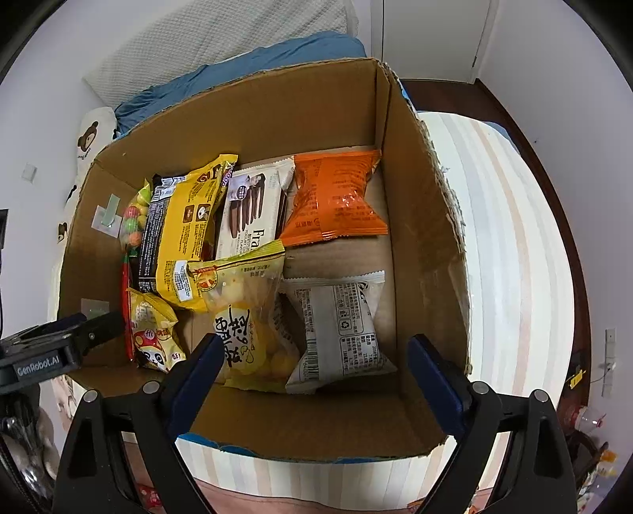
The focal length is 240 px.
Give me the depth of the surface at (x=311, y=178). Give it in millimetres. Roughly 212 millimetres from the viewpoint.
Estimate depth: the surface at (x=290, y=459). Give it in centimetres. The depth is 9.1 centimetres.
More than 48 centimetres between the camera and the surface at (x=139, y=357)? No.
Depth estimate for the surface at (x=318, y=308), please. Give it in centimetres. 19.0 centimetres, roughly.
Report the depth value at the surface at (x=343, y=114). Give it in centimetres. 20.6 centimetres, roughly.
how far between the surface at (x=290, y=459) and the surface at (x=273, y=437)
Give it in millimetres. Around 25 millimetres.
